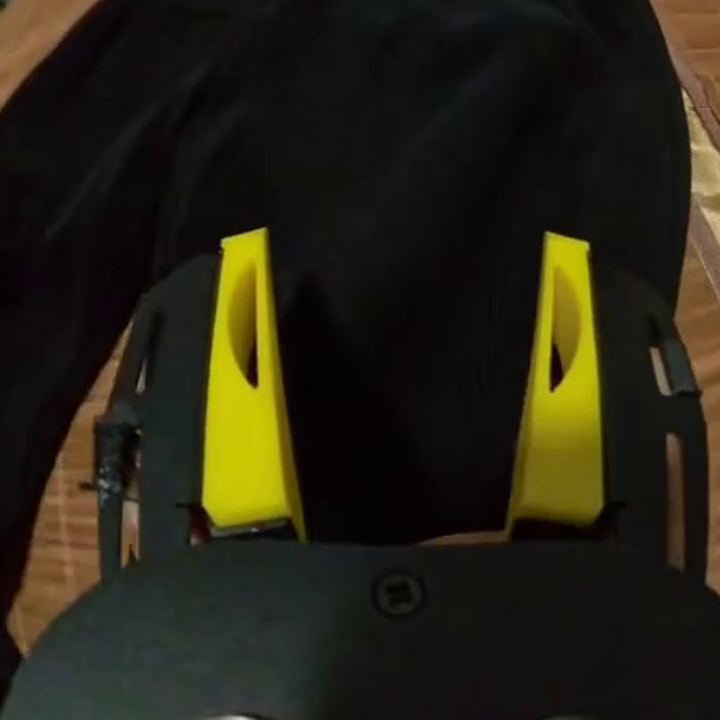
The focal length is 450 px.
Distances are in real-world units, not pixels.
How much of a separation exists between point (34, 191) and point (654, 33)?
479 millimetres

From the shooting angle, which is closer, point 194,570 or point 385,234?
point 194,570

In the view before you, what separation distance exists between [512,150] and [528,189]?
2.5cm

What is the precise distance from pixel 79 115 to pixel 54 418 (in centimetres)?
25.1

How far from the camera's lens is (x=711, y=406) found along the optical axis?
17.9 cm

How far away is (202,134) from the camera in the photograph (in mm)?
267

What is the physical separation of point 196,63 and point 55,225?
16.2cm

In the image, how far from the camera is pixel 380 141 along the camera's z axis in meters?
0.237

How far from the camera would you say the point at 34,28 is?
1.432 feet

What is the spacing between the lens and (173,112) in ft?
0.898

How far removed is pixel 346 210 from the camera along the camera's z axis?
0.232 meters

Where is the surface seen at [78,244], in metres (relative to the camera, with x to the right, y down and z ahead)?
(-0.196, -0.068, 0.271)

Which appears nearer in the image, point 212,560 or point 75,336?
point 212,560

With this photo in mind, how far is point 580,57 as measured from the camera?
0.706ft

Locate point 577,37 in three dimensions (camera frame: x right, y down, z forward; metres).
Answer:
(0.140, -0.203, 0.217)

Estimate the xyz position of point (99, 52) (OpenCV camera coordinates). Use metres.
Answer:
(-0.265, -0.275, 0.327)

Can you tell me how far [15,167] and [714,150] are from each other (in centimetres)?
52.9

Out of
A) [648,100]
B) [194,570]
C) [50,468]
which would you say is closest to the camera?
[194,570]

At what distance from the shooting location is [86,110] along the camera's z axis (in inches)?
12.21

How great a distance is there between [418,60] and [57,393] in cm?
31.9

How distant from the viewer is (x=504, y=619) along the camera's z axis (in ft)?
0.162

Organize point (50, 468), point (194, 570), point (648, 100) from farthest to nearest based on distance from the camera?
point (50, 468), point (648, 100), point (194, 570)
